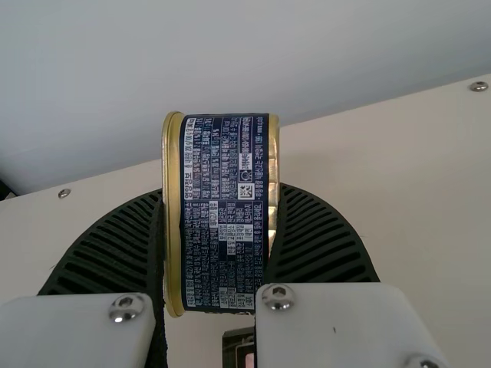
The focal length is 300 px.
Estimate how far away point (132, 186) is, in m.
0.293
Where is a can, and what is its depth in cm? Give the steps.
Pixel: (220, 175)
Edge pixels: (220, 114), (220, 312)
Apparent size = 312 − 114 = 198 px
Real size ≈ 7.8 cm
Distance from the camera = focal length × real size ÷ apparent size = 300 × 7.8 ÷ 198 = 11.8 cm
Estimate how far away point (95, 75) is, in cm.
30.8
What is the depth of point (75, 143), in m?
0.364
